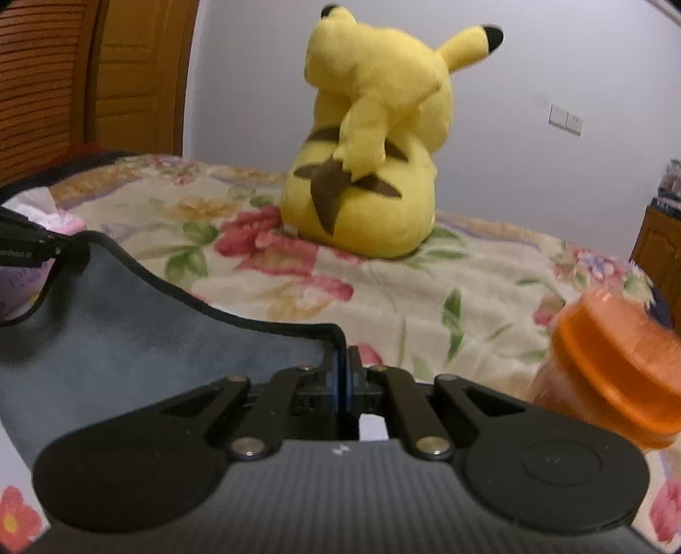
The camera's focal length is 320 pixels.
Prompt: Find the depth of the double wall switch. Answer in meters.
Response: approximately 0.962 m

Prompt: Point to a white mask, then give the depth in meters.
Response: I don't see the white mask anywhere in the frame.

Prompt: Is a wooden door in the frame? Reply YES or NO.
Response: YES

